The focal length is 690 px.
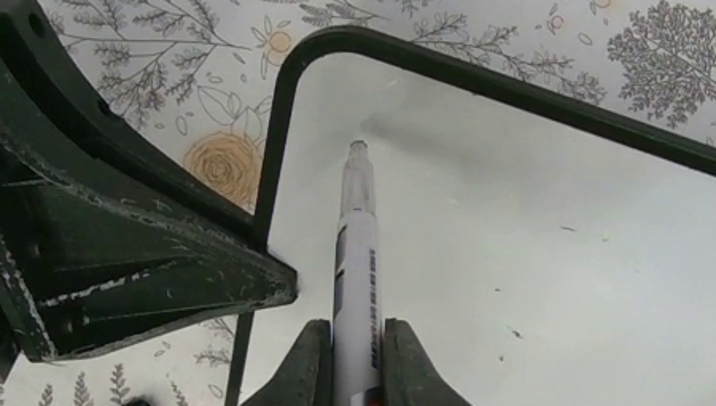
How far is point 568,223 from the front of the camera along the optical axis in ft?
0.622

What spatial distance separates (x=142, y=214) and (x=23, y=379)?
0.191m

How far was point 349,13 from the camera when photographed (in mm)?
355

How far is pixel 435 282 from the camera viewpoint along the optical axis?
212 millimetres

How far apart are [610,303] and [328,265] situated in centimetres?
8.7

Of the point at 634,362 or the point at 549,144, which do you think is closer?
the point at 549,144

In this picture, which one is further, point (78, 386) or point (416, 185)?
point (78, 386)

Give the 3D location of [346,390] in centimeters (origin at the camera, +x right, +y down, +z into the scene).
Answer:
(-0.2, 3.2, 11.5)

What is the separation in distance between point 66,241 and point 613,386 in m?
0.180

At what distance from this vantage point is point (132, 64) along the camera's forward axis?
0.355m

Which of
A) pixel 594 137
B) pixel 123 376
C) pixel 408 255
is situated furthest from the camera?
pixel 123 376

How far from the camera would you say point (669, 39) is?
349mm

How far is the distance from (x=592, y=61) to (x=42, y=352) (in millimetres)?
282

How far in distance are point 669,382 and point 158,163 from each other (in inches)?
7.05

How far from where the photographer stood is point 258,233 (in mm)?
219

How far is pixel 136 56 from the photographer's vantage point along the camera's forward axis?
1.165 ft

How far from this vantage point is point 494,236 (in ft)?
0.647

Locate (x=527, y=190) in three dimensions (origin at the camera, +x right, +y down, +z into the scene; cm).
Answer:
(4.6, -0.3, 18.6)

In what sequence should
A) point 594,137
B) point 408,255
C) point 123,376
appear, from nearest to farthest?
point 594,137, point 408,255, point 123,376

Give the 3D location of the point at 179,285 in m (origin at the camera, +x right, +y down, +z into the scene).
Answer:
(-0.058, 0.027, 0.222)

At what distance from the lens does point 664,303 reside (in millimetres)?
199

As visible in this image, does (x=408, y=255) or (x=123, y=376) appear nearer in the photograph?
(x=408, y=255)

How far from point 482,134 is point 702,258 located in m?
0.071
